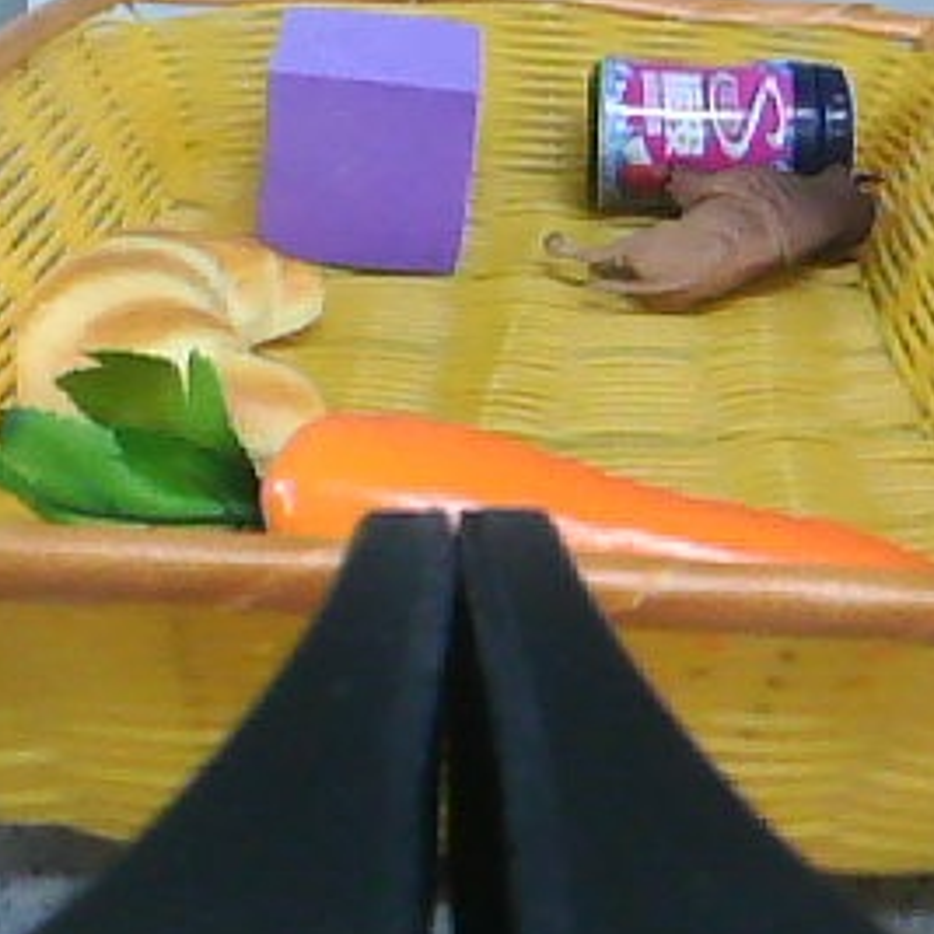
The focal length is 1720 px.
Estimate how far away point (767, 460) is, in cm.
39.6
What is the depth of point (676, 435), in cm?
40.6
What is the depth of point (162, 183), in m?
0.536
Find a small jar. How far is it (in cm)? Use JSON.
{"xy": [781, 113], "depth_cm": 52.2}
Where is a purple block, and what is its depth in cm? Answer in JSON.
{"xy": [376, 89], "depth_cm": 47.3}
